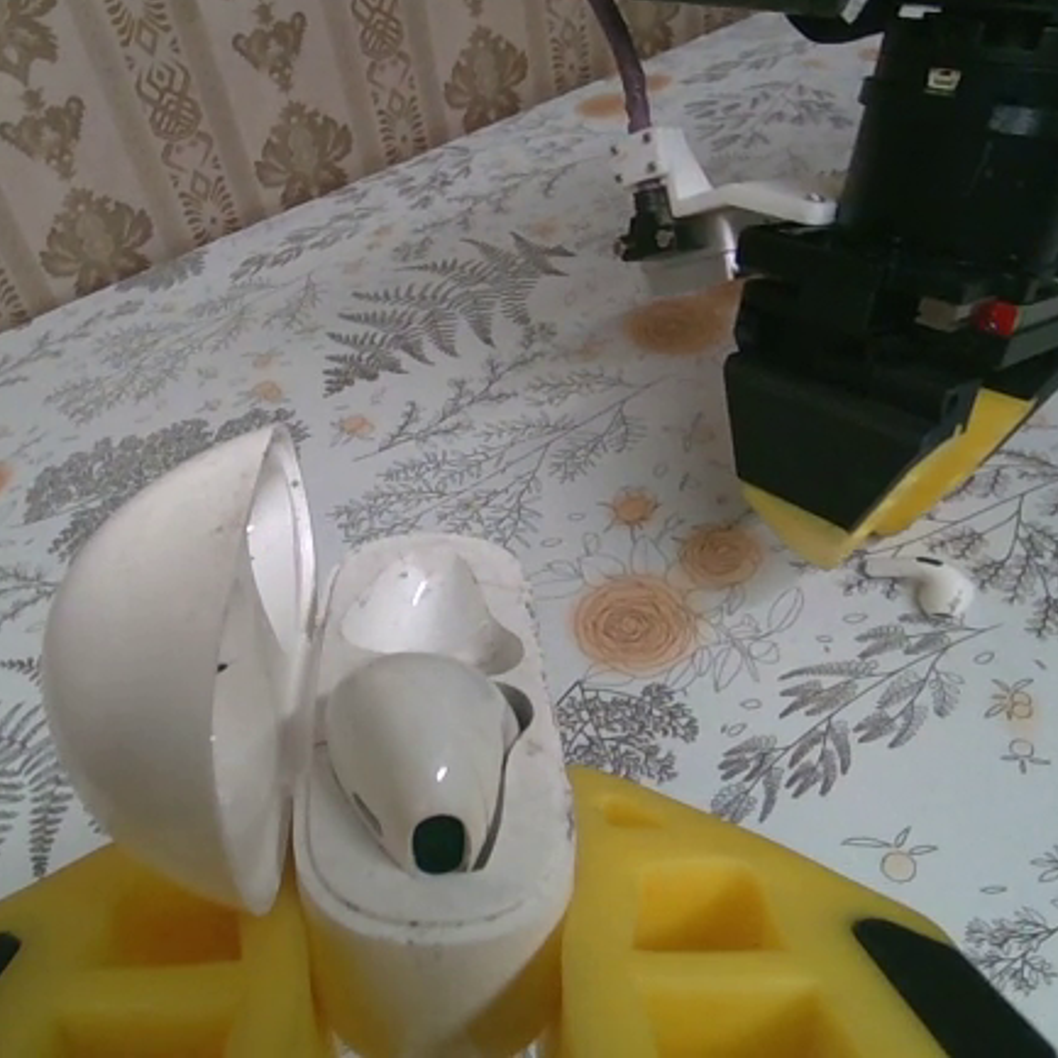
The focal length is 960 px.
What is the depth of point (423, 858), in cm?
6.2
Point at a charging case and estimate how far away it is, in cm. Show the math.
Pixel: (384, 863)
Opposite edges: (109, 521), (564, 917)
Apparent size = sqrt((564 - 109)**2 + (917 - 521)**2) = 603 px
Real size ~ 4.3 cm
Distance from the camera = focal length * real size / apparent size = 960 * 4.3 / 603 = 6.8 cm
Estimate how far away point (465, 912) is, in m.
0.060
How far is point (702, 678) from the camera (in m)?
0.296
